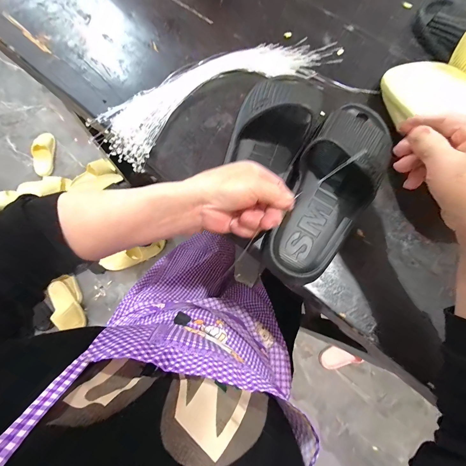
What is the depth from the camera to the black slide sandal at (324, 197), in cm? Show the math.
Edge pixels: (372, 109), (285, 283)
Real size across the line of sight ≈ 24.4 cm
Apparent size = √((372 - 285)² + (283 - 109)²) = 195 px
Focal length ≈ 250 px
Distance = focal length · real size / apparent size = 250 · 24.4 / 195 = 31.3 cm
